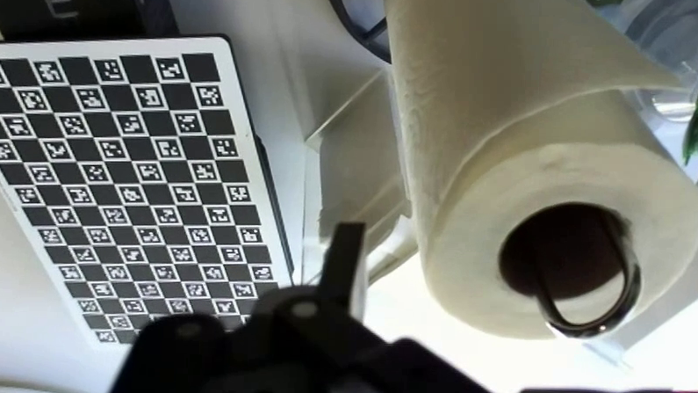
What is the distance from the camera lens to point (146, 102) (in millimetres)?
427

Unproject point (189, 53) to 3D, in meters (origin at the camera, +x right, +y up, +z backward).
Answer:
(-0.095, 0.087, -0.400)

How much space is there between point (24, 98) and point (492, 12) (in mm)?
332

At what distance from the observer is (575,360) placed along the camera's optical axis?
18.11 inches

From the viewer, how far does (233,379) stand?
0.113 metres

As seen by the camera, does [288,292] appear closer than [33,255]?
Yes

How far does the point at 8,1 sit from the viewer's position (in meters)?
0.406

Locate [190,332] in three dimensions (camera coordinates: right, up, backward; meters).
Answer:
(-0.026, -0.022, -0.109)

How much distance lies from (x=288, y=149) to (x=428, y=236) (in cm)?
36.8

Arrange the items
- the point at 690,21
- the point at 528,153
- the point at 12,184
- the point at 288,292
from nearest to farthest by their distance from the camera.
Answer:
the point at 288,292, the point at 528,153, the point at 690,21, the point at 12,184

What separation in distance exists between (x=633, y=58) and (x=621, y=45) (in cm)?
1.3

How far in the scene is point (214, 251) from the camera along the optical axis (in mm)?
507

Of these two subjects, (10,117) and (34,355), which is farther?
(34,355)

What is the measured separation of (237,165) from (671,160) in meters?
0.317

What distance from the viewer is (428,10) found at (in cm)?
28.0

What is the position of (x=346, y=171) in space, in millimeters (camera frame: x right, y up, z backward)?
(-1, 19, -478)

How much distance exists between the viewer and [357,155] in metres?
0.474

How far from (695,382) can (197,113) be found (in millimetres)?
559

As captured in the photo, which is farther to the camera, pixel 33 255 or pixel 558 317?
pixel 33 255

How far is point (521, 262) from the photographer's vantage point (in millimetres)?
212

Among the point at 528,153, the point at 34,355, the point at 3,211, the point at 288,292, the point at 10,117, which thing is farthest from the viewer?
the point at 34,355

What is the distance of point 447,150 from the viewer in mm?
195

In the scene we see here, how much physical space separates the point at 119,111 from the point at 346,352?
0.374 m
